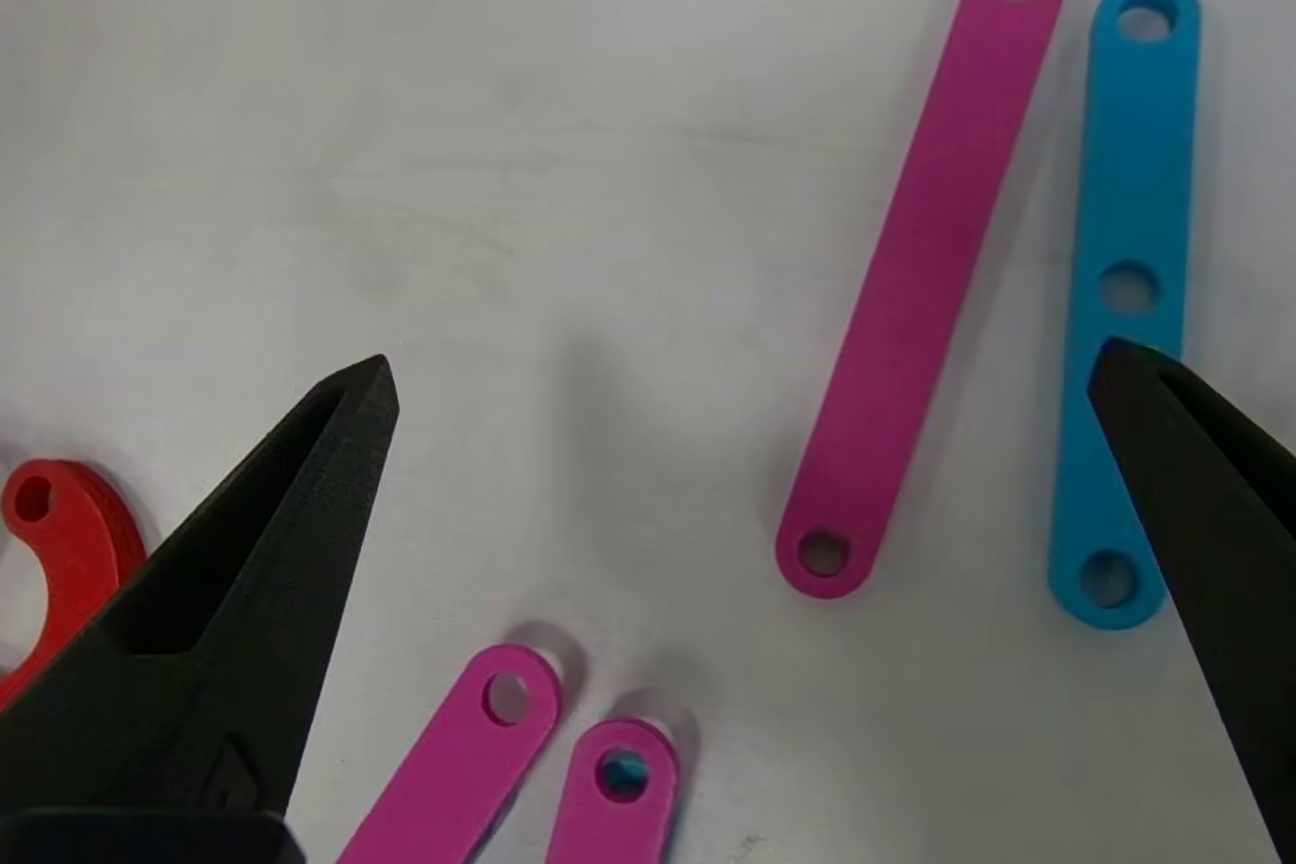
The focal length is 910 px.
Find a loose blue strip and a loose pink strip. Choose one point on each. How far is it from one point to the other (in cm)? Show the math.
Loose blue strip: at (1126, 290), depth: about 15.9 cm
Loose pink strip: at (924, 262), depth: about 16.3 cm
Gap across the image: about 3.5 cm
Depth gap = 16.3 - 15.9 = 0.4 cm
Straight-line distance = sqrt(gap across the image^2 + depth gap^2) = sqrt(3.5^2 + 0.4^2) = 3.5 cm
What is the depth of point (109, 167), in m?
0.210
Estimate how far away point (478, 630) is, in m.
0.177
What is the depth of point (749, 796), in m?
0.163
